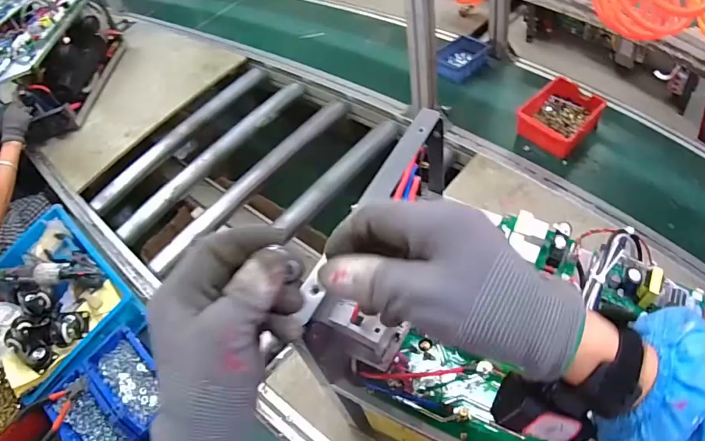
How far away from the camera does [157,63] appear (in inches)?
55.43

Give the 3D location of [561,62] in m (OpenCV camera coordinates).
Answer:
(0.562, -0.426, 1.146)

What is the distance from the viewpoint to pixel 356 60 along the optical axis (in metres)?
1.246

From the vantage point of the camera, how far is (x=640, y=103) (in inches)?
41.41

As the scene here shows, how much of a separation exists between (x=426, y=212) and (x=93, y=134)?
49.22 inches

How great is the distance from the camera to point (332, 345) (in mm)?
437

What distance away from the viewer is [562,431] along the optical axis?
0.837ft

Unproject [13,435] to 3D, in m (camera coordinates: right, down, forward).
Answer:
(-0.584, 0.364, 0.612)

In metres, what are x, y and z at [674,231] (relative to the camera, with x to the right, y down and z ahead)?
(0.644, 0.009, 0.797)

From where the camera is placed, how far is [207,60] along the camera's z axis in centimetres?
135.0

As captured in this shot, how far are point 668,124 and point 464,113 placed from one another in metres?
0.546

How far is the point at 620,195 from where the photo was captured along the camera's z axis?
34.22 inches

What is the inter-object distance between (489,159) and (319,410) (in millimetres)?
590

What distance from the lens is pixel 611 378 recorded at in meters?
0.214

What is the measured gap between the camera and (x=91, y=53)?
4.295 ft
